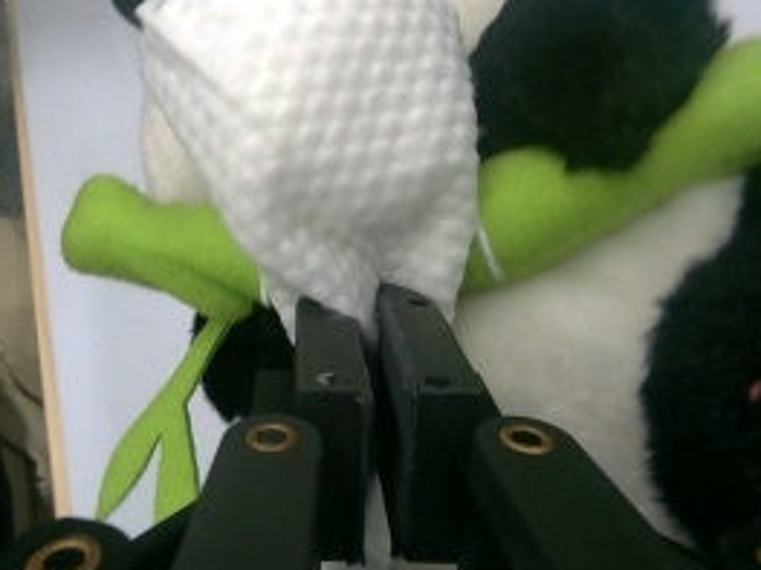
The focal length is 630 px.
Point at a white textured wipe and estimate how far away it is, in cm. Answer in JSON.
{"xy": [322, 117], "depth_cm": 9.1}
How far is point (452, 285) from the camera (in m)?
0.121
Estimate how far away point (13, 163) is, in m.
1.228
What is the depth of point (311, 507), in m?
0.058
